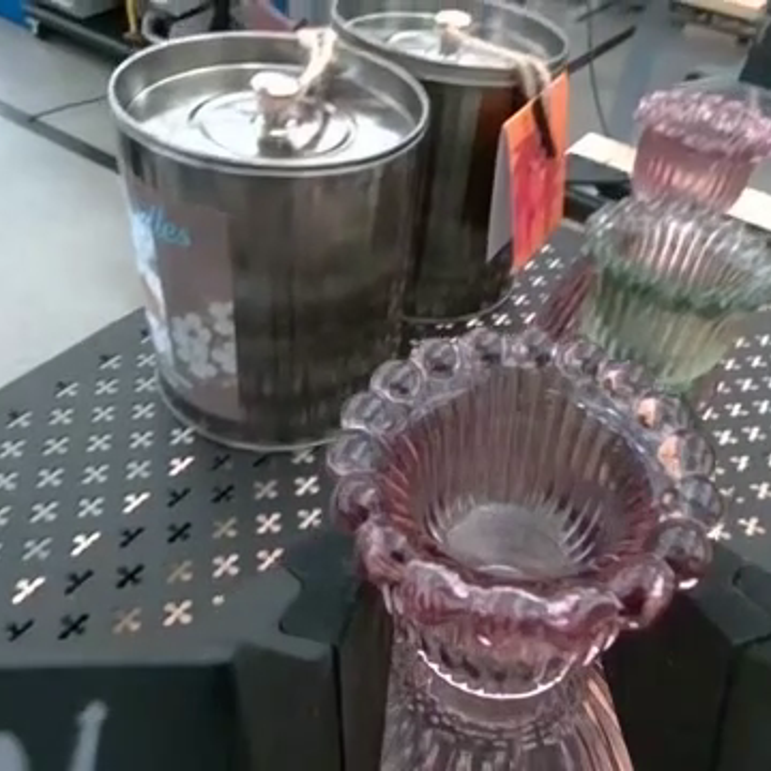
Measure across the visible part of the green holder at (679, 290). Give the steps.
True size ≈ 3.5 cm
Edges: (587, 227), (735, 329)
Size in pixels = √((735 − 587)² + (329 − 227)²) = 180 px
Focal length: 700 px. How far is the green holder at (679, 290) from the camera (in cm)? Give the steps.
Distance = focal length × true size / size in pixels = 700 × 3.5 / 180 = 13.6 cm
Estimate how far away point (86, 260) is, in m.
1.844
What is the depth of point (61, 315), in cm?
168.3
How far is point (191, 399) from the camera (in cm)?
19.3
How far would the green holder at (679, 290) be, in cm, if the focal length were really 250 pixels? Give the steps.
Distance = focal length × true size / size in pixels = 250 × 3.5 / 180 = 4.9 cm
